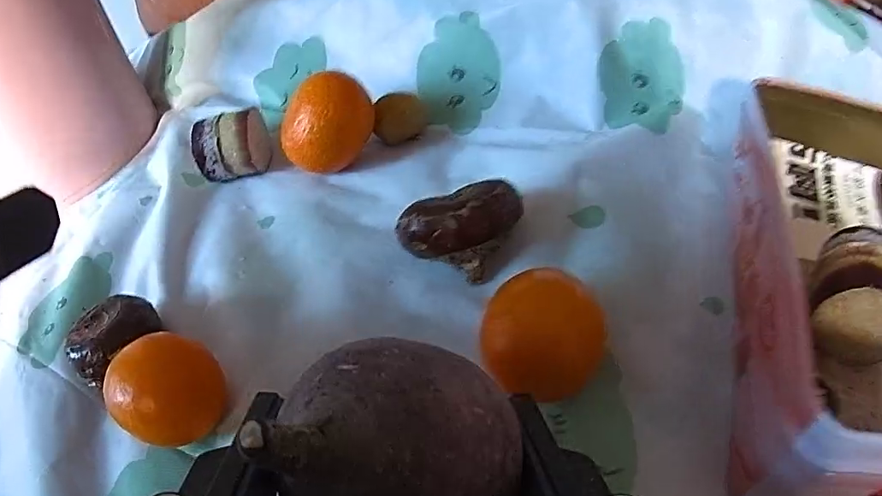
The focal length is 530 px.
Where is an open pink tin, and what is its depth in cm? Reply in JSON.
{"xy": [770, 280], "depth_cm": 11.1}
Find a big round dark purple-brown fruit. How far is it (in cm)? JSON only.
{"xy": [399, 456], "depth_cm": 8.4}
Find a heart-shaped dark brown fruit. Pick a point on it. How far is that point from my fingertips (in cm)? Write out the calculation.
Where the fingertips would meet: pixel (394, 415), depth ≈ 12.9 cm
Heart-shaped dark brown fruit: pixel (459, 222), depth ≈ 16.0 cm
Forward = object depth − fingertip depth = 16.0 − 12.9 = 3.1 cm
Right of the fingertips ≈ 2.0 cm
Down from the fingertips ≈ -5.1 cm
Straight-line distance = √(forward² + right² + down²) = √(3.1² + 2.0² + (-5.1)²) = 6.3 cm
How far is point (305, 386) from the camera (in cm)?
9.7
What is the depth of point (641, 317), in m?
0.150
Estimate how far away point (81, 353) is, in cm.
16.0
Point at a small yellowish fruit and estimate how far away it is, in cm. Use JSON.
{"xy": [399, 118], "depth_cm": 23.8}
